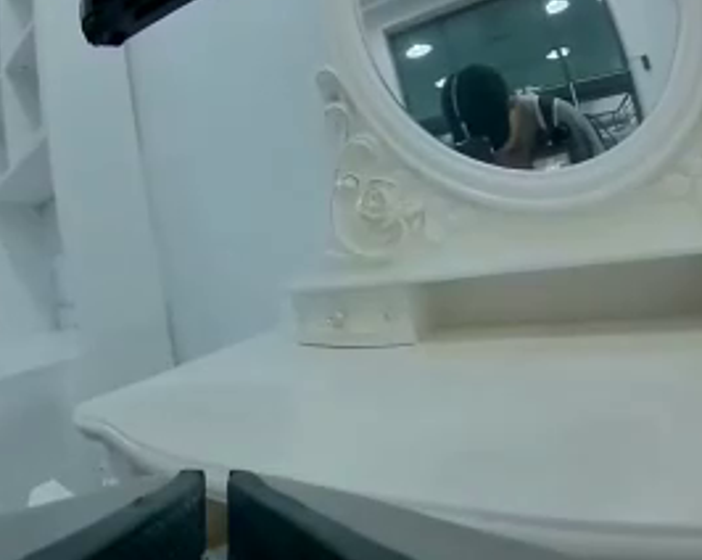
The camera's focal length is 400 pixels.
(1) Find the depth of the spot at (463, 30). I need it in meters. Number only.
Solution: 0.554
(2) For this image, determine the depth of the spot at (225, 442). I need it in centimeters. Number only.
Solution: 28.9
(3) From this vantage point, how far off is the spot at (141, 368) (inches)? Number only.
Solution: 32.1
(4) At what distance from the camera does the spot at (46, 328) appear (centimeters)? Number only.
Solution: 114.7
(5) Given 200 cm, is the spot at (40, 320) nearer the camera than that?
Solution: Yes.
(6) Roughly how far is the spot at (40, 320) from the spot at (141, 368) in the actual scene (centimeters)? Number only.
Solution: 69.3
